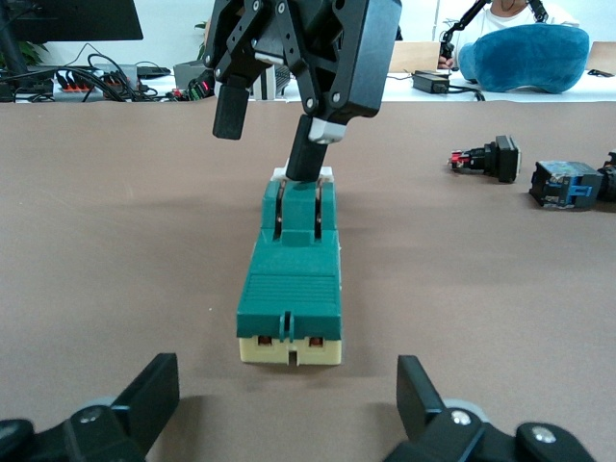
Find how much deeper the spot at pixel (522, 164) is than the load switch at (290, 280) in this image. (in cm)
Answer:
23.6
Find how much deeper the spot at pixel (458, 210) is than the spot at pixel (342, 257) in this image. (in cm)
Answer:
6.2
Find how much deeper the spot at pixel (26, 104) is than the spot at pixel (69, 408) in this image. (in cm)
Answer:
54.1
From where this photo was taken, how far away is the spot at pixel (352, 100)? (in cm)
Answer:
18.1
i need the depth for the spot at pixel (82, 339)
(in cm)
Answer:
17.6
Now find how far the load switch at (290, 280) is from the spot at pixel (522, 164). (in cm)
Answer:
35.0
